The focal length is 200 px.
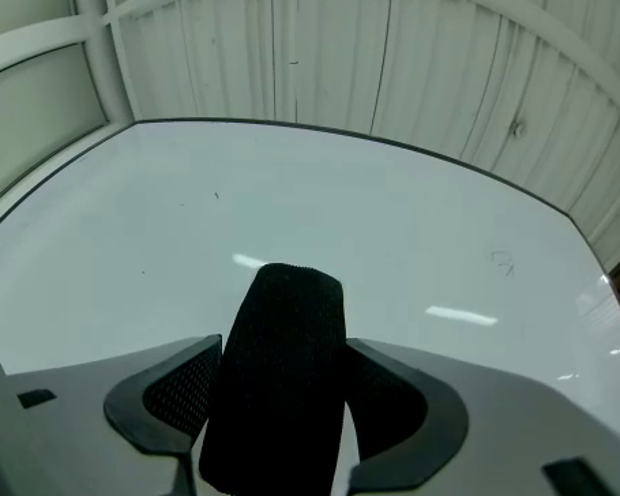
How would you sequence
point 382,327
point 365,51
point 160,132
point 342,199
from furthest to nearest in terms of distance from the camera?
point 365,51 → point 160,132 → point 342,199 → point 382,327

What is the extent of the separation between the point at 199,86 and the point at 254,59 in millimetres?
525

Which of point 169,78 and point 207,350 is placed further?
point 169,78

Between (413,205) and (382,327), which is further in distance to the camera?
(413,205)

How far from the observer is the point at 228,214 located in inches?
7.90

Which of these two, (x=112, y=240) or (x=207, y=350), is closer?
(x=207, y=350)

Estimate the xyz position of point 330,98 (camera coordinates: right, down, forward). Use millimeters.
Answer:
(171, -1033, 1245)

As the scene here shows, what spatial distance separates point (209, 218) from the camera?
0.636 feet

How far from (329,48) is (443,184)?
136.1cm

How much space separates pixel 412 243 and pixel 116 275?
28.6 centimetres

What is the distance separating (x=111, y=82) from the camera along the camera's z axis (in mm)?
1059

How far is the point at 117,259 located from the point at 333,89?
1.56 m

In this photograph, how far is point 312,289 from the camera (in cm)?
11.2

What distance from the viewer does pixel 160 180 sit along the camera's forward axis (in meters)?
0.23

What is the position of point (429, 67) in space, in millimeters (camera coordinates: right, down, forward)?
(828, -1141, 992)

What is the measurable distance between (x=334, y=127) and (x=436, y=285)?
5.013ft

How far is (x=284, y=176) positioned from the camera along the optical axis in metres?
0.26

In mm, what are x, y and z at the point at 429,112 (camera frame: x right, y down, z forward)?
(882, -935, 1218)

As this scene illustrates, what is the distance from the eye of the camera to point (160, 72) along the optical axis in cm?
111.5

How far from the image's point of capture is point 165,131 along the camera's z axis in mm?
344

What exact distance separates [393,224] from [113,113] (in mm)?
2670

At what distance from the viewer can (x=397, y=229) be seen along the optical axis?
21.7 cm

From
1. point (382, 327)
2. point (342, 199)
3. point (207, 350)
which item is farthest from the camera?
point (342, 199)
